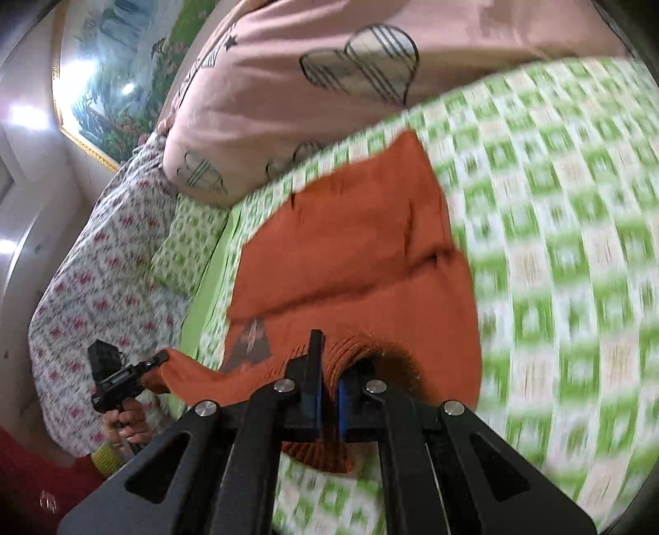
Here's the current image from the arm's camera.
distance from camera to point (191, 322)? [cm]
roughly 67.0cm
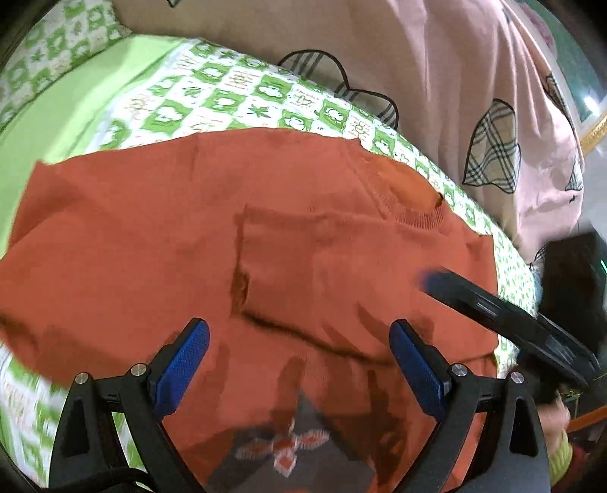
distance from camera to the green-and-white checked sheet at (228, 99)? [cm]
roughly 20.5cm
